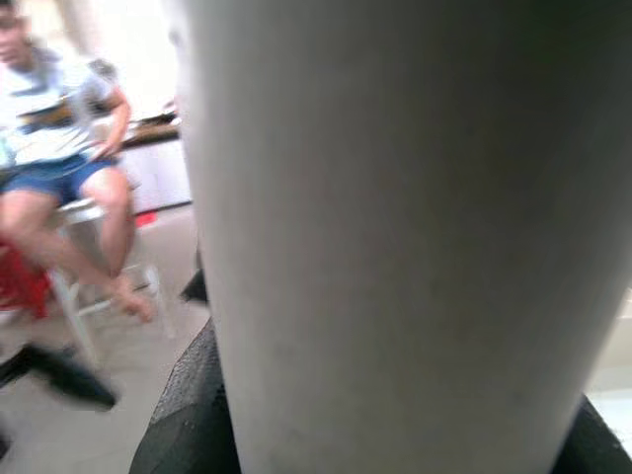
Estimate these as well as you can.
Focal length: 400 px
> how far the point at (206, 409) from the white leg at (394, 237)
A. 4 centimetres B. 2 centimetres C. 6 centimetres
A
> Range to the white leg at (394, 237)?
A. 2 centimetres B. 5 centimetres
B
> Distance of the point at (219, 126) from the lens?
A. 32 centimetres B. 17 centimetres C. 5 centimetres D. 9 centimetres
C
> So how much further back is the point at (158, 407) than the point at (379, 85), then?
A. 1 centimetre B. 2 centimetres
B
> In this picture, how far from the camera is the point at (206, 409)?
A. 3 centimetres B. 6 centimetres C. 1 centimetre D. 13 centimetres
B
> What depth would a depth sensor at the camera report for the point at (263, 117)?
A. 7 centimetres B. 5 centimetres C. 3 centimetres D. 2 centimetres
B
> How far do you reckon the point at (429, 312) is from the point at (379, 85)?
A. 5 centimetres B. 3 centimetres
B
